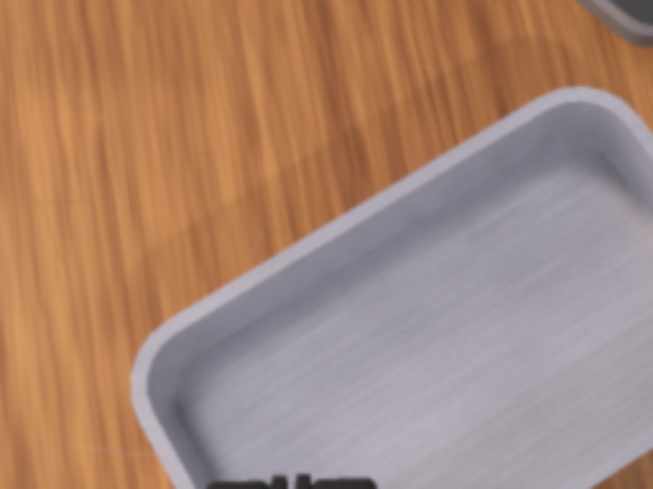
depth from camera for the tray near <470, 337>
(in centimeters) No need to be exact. Approximately 21 centimeters
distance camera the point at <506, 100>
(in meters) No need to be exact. Approximately 0.23 meters
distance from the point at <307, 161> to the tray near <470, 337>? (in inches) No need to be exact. Approximately 2 inches
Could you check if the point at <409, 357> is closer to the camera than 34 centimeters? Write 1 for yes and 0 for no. 1
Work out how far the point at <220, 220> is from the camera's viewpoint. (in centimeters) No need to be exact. Approximately 23 centimeters
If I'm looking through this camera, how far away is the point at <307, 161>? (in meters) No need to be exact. Approximately 0.23 meters
